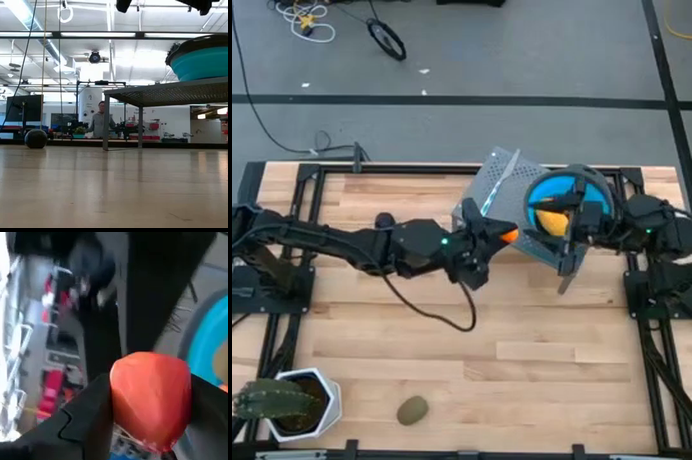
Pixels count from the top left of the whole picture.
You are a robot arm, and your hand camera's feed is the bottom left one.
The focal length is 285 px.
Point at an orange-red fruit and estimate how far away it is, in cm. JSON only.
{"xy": [150, 396], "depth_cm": 8.3}
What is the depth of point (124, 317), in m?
0.123
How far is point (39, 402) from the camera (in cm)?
291.4
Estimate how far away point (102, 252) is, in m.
0.183
